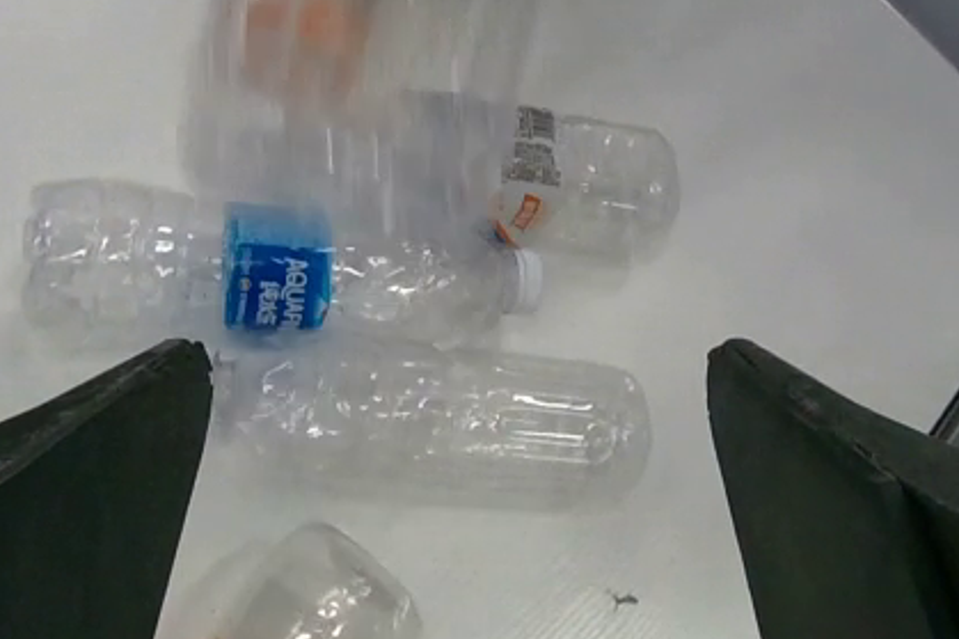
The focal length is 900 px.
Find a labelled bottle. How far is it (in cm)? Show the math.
Position in the image: (133, 262)
Endpoints: (27, 259), (541, 285)
Span in pixels = √((541 − 27)² + (285 − 259)²) = 515 px
Physical span ≈ 21.9 cm
Depth = focal length × physical span / span in pixels = 900 × 21.9 / 515 = 38.3 cm
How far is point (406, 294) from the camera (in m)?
0.421
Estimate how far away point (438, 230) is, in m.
0.431
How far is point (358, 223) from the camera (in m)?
0.419
